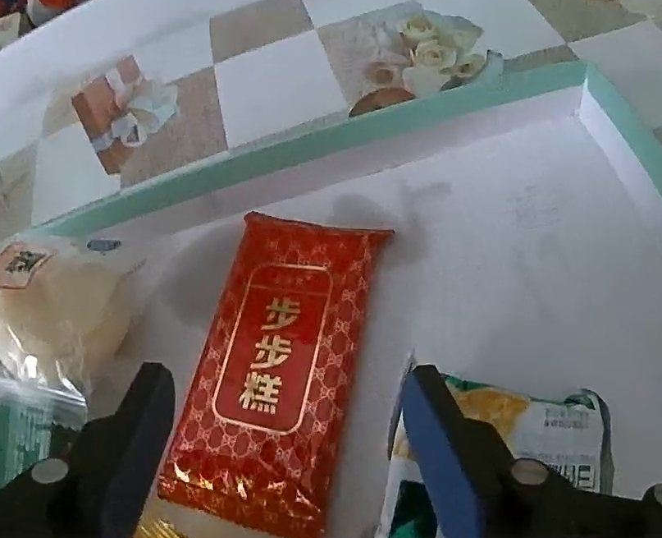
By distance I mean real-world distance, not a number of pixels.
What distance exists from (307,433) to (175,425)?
0.174 feet

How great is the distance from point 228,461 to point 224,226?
0.328 ft

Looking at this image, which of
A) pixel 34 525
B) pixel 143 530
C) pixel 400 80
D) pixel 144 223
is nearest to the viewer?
pixel 34 525

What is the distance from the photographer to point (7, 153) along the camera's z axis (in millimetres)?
277

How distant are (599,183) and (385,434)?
13.0cm

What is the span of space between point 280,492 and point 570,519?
101mm

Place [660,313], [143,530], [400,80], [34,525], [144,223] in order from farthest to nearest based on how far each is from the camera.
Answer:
[400,80] → [144,223] → [660,313] → [143,530] → [34,525]

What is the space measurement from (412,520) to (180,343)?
0.375 ft

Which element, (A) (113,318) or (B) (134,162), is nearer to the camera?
(A) (113,318)

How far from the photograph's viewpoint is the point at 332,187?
0.692 ft

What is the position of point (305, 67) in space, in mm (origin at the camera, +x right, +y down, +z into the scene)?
(-12, -105, 250)

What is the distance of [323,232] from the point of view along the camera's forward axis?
7.41 inches

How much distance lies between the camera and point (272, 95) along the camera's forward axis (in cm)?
24.6

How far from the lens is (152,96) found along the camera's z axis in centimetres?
26.6

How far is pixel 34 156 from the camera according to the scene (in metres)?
0.268

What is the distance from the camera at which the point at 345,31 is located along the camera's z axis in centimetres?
25.7

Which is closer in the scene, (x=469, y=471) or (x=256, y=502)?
(x=469, y=471)

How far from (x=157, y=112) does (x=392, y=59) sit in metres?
0.131

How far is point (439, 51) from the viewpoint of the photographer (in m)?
0.238

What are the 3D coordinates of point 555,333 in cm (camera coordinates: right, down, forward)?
(7.8, 2.3, 16.3)

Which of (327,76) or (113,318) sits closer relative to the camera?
(113,318)

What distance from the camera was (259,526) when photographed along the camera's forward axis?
5.85 inches

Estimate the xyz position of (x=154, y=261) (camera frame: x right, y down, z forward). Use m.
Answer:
(-0.077, -0.003, 0.212)
